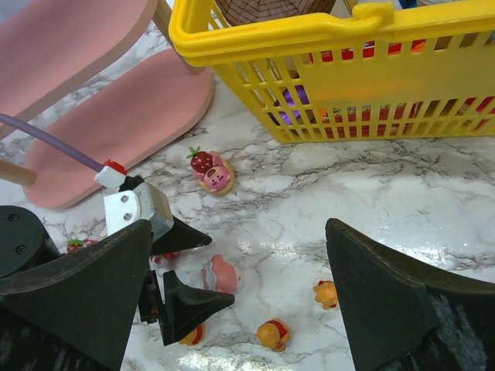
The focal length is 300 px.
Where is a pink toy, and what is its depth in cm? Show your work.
Pixel: (220, 278)
Edges: (204, 263), (233, 292)
Apparent size = √((233 − 204)² + (292 − 263)²) = 41 px
Real size ≈ 4.9 cm
Depth = focal length × real size / apparent size = 300 × 4.9 / 41 = 35.9 cm
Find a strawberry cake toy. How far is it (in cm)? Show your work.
Pixel: (213, 171)
Edges: (189, 149), (230, 190)
Apparent size = √((230 − 189)² + (190 − 149)²) = 58 px
Real size ≈ 8.1 cm
Depth = focal length × real size / apparent size = 300 × 8.1 / 58 = 41.9 cm
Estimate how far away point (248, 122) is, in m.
0.475
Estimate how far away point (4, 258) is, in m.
0.194
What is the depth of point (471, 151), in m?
0.365
